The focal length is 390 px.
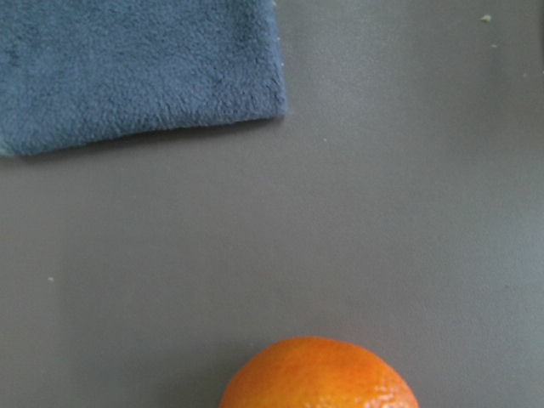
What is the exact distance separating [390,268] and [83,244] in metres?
0.130

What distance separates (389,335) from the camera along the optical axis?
16.3 centimetres

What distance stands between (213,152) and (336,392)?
0.106 m

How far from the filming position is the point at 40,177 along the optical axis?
0.170m

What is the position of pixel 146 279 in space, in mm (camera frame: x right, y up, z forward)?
(-53, -32, 165)

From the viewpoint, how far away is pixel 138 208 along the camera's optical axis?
0.169 m

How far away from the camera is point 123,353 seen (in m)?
0.161

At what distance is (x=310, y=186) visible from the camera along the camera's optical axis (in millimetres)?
170

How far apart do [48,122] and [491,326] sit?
0.659 ft

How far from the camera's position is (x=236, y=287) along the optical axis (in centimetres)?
16.5

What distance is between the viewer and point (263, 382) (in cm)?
11.7

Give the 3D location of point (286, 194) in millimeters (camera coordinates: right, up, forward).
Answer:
(6, 4, 170)

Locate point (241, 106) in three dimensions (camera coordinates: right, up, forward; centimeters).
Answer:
(-1.3, 4.0, 16.3)

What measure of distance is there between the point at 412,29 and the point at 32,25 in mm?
168

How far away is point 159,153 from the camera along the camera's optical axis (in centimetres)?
17.2

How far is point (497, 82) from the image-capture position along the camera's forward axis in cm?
17.7

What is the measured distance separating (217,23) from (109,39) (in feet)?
0.153

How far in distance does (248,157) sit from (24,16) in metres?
0.115
